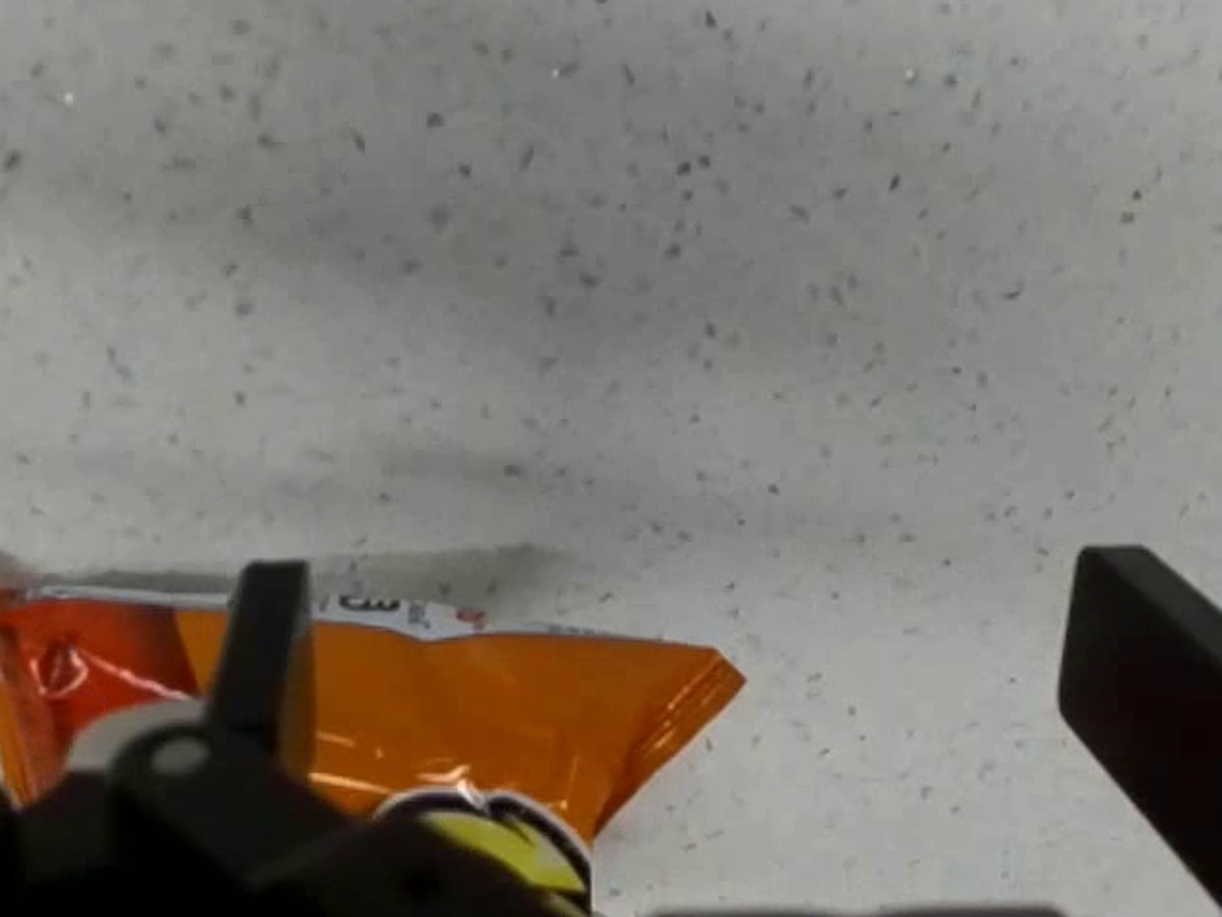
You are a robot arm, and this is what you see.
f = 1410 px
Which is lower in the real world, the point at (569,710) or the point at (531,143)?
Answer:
point at (531,143)
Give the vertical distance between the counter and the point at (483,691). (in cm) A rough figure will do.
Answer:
2
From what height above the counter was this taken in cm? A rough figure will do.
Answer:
21
